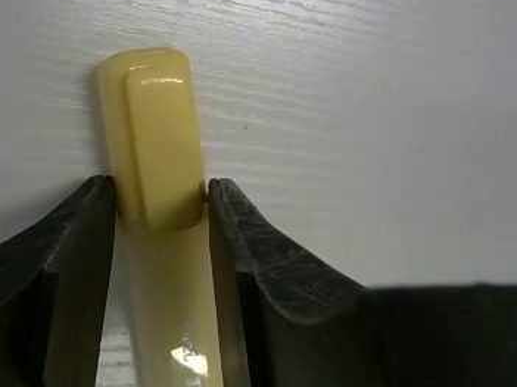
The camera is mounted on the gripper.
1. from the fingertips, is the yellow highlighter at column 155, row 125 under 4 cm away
yes
